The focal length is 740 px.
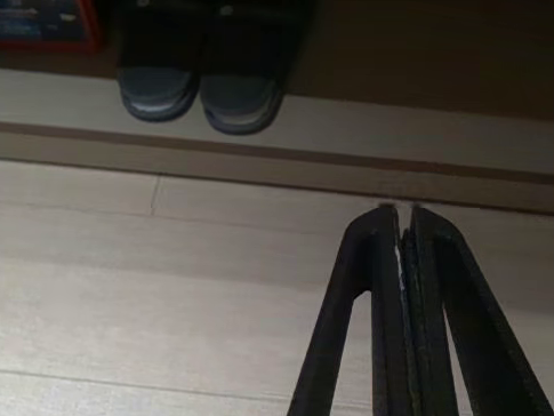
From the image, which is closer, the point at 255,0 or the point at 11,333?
the point at 11,333

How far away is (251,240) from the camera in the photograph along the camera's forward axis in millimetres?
821

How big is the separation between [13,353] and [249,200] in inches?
11.64

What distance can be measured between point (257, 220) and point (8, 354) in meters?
0.293

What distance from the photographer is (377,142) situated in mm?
797

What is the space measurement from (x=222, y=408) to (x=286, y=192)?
26.0 cm

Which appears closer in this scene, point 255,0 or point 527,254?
point 527,254

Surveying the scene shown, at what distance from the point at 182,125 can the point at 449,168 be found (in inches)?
11.39

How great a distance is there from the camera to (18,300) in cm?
79.2

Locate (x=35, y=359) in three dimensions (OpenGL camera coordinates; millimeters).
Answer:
(-240, -152, -755)

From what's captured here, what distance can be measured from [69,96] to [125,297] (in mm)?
231

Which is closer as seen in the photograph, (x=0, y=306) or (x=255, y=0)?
(x=0, y=306)

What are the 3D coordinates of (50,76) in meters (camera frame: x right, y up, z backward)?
(-0.248, 0.145, -0.856)

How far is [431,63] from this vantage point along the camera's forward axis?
851mm

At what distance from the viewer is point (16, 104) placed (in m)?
0.838

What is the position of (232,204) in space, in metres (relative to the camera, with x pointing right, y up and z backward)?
(-0.048, 0.004, -0.848)

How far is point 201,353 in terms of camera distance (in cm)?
75.2

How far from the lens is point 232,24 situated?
853 mm

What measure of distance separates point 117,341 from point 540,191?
475mm

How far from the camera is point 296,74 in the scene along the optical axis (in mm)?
849

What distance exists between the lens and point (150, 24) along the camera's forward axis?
84.9cm
